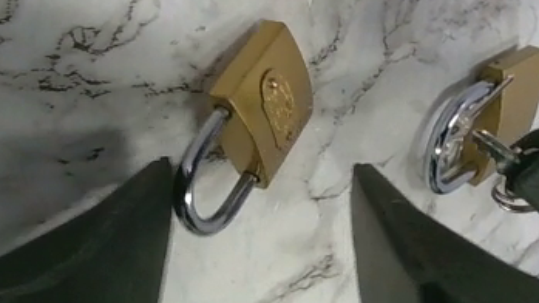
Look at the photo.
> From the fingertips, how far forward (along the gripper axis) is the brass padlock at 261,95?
~2.3 cm
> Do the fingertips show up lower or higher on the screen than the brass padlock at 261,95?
lower
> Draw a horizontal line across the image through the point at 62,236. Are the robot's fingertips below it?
no
